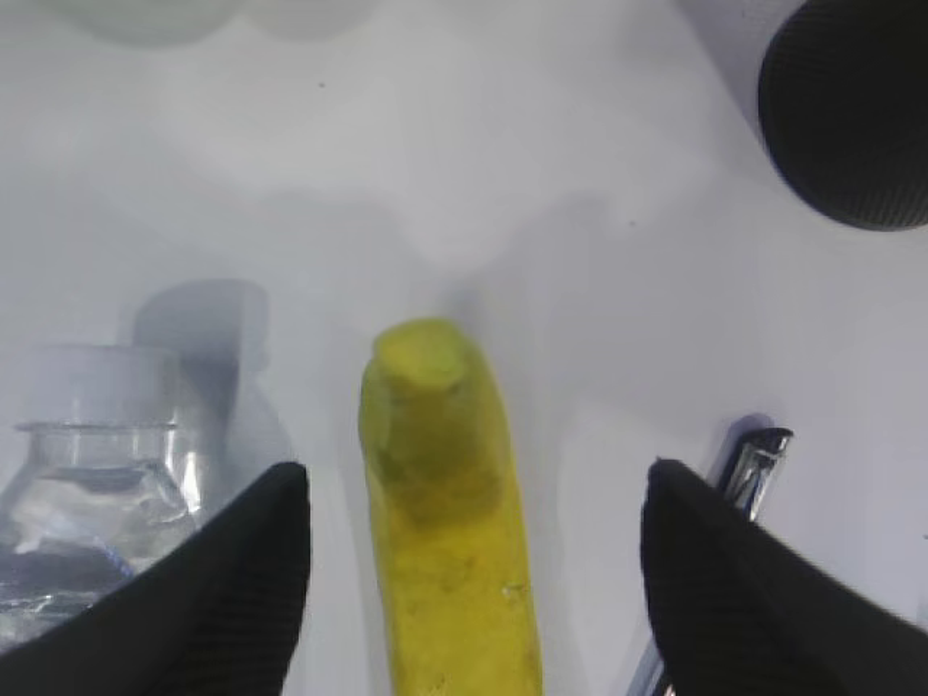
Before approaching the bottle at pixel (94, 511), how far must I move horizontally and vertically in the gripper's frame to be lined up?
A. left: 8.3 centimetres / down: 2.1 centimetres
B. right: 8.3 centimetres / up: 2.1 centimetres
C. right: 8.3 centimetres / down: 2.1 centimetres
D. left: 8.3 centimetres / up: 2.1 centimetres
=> A. left: 8.3 centimetres / down: 2.1 centimetres
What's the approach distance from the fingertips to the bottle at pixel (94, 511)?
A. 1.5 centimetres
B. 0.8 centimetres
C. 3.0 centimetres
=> C. 3.0 centimetres
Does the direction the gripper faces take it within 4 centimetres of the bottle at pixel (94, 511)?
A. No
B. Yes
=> A. No
